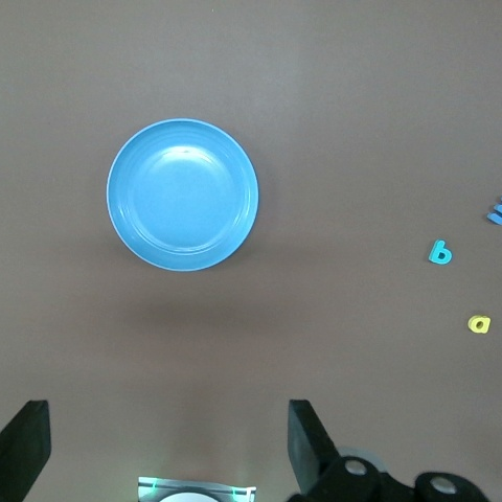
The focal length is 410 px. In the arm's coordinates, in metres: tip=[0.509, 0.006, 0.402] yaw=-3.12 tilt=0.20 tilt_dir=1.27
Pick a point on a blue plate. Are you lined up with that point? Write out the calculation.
Blue plate: at (182, 185)
Spot straight below the gripper: (206, 220)
Gap right in the image ~ -0.031 m
Gap up in the image ~ 0.047 m
Image right, in the arm's axes = (cos(yaw), sin(yaw)) = (cos(-3.12), sin(-3.12)) = (-1.000, -0.022)
Image up, in the arm's axes = (-sin(yaw), cos(yaw)) = (0.022, -1.000)
Move = gap right * image right + gap up * image up = -0.031 * (-1.000, -0.022) + 0.047 * (0.022, -1.000) = (0.032, -0.046) m
Goal = tip + move = (0.509, 0.006) + (0.032, -0.046) = (0.541, -0.040) m
Distance to move = sqrt(0.032**2 + (-0.046)**2) = 0.056 m
Lined up (within 0.02 m)? 0.056 >= 0.02, so no
